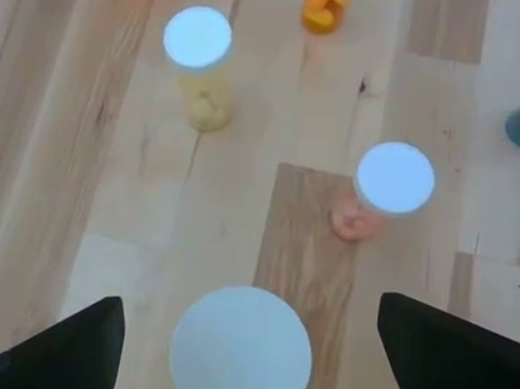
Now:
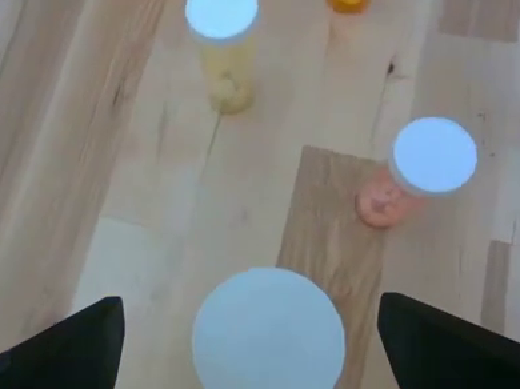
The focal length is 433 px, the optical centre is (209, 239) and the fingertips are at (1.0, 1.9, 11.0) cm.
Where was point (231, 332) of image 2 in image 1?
[205, 348]
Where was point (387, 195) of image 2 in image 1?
[358, 210]
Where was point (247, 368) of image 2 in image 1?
[220, 380]
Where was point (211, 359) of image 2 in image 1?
[188, 371]
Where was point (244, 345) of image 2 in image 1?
[217, 359]
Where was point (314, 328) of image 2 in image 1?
[281, 343]
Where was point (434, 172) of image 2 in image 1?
[394, 194]
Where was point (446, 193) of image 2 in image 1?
[405, 214]
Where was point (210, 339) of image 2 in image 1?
[187, 352]
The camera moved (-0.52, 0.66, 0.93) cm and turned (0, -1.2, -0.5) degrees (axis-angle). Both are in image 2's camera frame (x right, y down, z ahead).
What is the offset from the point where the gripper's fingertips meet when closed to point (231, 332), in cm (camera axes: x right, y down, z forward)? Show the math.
In image 1: (205, 348)
Lens distortion: small
With the camera's turn undone = (205, 348) rotated by (0, 1.2, 0.5) degrees = (213, 348)
Shift in x = 213 - 231 = -18 px
Pixels from centre = 213 - 209 = 4 px
Depth = (focal length × move right - pixels from centre × move ahead) / shift = (433 × (-0.52) - 4 × 0.93) / (-18) = (-225.16 - 3.72) / (-18) = -228.88 / (-18) = 12.7 cm
Right of the camera = (x - centre x) × depth / focal length = (231 - 209) × 12.7 / 433 = 0.6 cm
Down from the camera = (y - centre y) × depth / focal length = (332 - 239) × 12.7 / 433 = 2.7 cm
Offset = (right, down, depth) - fingertips = (0.6, 2.7, 12.7) - (1.0, 1.9, 11.0) = (-0.4, 0.8, 1.7) cm
Would the fingertips close on that exact spot? maybe
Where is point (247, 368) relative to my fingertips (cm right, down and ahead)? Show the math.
In image 1: (220, 380)
Lens distortion: small
With the camera's turn undone = (220, 380) rotated by (0, 1.2, 0.5) degrees = (228, 380)
Shift in x = 228 - 247 = -19 px
Pixels from centre = 228 - 209 = 19 px
Depth = (focal length × move right - pixels from centre × move ahead) / shift = (433 × (-0.52) - 19 × 0.93) / (-19) = (-225.16 - 17.67) / (-19) = -242.83 / (-19) = 12.8 cm
Right of the camera = (x - centre x) × depth / focal length = (247 - 209) × 12.8 / 433 = 1.1 cm
Down from the camera = (y - centre y) × depth / focal length = (368 - 239) × 12.8 / 433 = 3.8 cm
Offset = (right, down, depth) - fingertips = (1.1, 3.8, 12.8) - (1.0, 1.9, 11.0) = (0.1, 1.9, 1.8) cm
Would the fingertips close on that exact spot? no
